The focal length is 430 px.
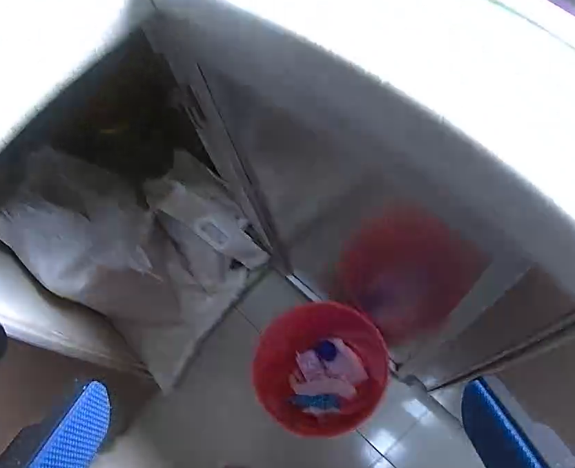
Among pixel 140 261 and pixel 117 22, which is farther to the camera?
pixel 140 261

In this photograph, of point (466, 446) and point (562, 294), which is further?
point (466, 446)

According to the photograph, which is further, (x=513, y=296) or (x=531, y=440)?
(x=513, y=296)

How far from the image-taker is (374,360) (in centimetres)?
69.2

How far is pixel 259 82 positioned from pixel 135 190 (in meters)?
0.442

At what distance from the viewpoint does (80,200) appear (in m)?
0.540

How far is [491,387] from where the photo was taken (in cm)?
9.1

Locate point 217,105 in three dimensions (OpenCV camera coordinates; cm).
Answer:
(-6.7, -12.4, 38.9)

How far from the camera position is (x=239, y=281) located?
80.8 cm

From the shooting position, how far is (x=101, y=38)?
257mm

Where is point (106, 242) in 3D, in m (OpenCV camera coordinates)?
(-0.252, 0.010, 0.551)

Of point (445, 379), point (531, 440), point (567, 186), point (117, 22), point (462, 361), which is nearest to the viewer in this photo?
point (531, 440)

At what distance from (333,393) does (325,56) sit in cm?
69.6

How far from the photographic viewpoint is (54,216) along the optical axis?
19.89 inches

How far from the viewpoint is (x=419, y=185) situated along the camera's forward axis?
204mm

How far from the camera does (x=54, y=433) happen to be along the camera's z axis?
0.245 ft

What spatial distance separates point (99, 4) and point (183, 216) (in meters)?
0.454

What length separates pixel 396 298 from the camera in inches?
17.62

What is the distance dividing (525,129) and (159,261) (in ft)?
2.029

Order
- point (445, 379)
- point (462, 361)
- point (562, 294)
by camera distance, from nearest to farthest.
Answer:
1. point (562, 294)
2. point (462, 361)
3. point (445, 379)

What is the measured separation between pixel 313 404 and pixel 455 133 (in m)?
0.705

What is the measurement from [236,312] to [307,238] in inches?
16.75

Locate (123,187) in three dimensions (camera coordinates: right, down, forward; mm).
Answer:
(-250, -72, 608)
